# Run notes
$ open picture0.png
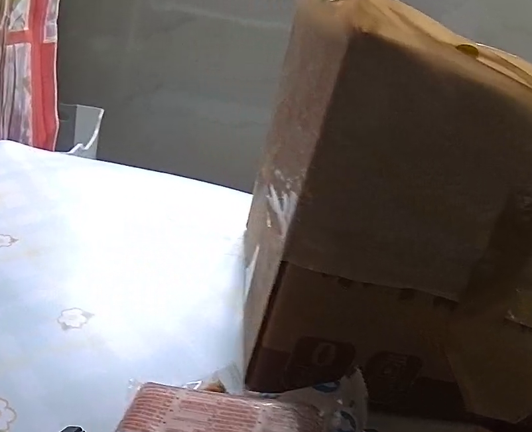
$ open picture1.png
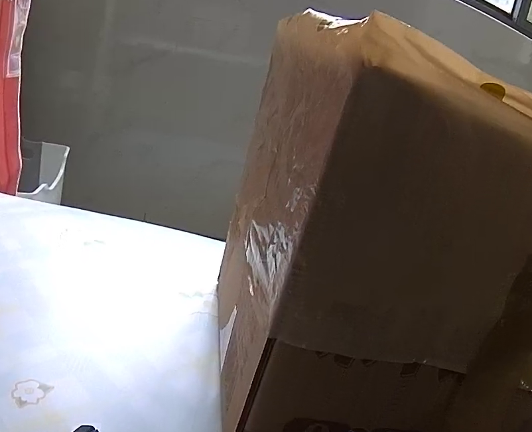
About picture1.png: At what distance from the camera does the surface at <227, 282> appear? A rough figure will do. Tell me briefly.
Close to 35 cm.

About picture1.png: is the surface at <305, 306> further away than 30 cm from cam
No

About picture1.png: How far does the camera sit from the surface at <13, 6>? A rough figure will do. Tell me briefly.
It's about 60 cm away.

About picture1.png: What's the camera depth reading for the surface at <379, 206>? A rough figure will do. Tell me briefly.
Its depth is about 18 cm.

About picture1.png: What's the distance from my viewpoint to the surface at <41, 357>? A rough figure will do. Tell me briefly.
About 28 cm.

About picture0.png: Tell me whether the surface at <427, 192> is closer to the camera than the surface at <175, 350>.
Yes

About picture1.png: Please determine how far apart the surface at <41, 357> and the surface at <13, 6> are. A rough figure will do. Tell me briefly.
approx 55 cm

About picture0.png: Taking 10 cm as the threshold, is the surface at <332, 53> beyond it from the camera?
Yes

